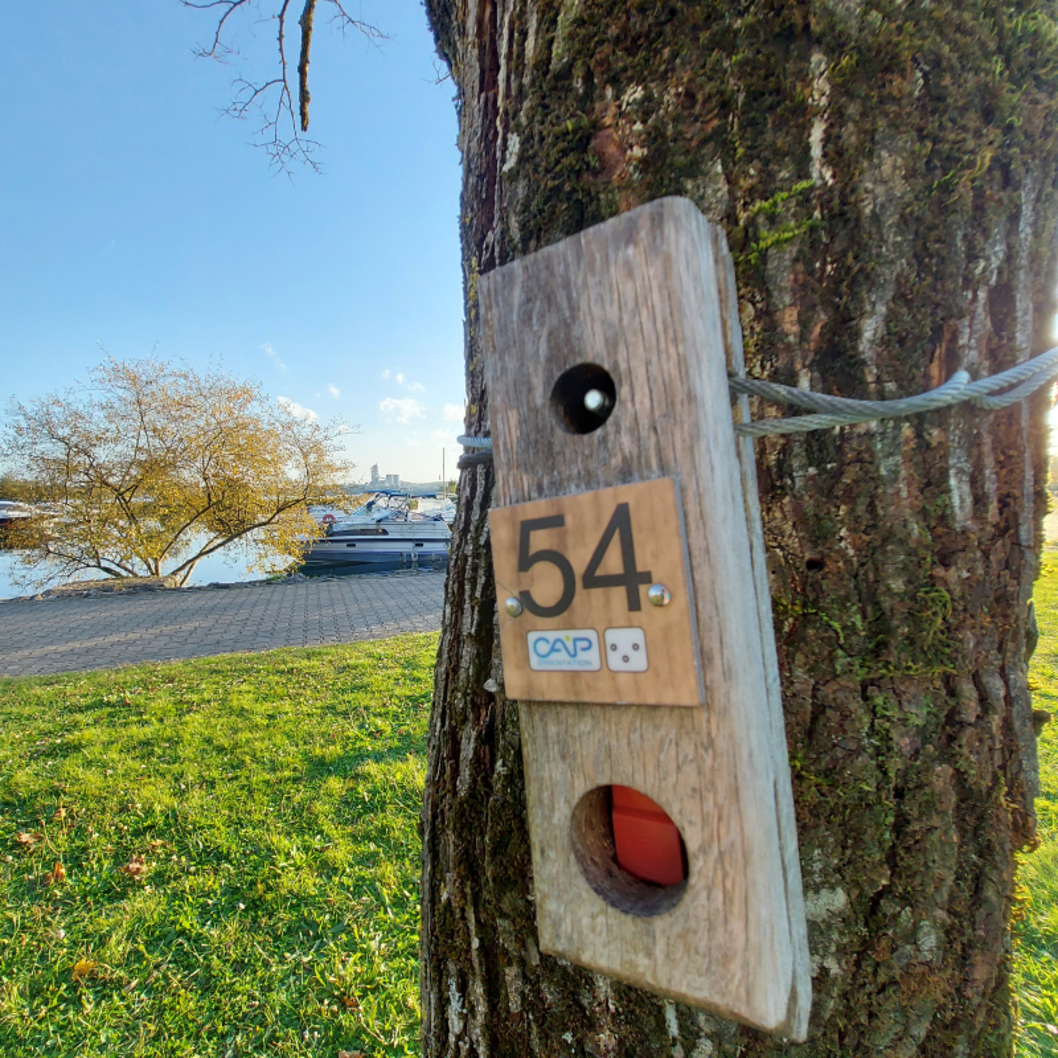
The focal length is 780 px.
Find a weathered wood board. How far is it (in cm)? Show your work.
Location: (657, 747)
Opposite edges: (605, 225), (704, 1005)
Size in pixels = √((704 − 605)² + (1005 − 225)²) = 786 px
Actual size ≈ 26.2 cm
Distance from the camera = focal length × actual size / size in pixels = 780 × 26.2 / 786 = 26.0 cm
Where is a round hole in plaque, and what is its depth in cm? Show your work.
Location: (628, 851)
Opposite edges: (589, 790), (669, 910)
Size in pixels = √((669 − 589)² + (910 − 790)²) = 144 px
Actual size ≈ 5.3 cm
Distance from the camera = focal length × actual size / size in pixels = 780 × 5.3 / 144 = 28.7 cm
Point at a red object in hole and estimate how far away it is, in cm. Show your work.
Location: (646, 839)
Opposite edges: (616, 786), (672, 884)
Size in pixels = √((672 − 616)² + (884 − 786)²) = 113 px
Actual size ≈ 4.2 cm
Distance from the camera = focal length × actual size / size in pixels = 780 × 4.2 / 113 = 29.0 cm
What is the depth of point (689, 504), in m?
0.25
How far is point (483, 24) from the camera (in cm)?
41.4
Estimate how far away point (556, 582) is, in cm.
27.4
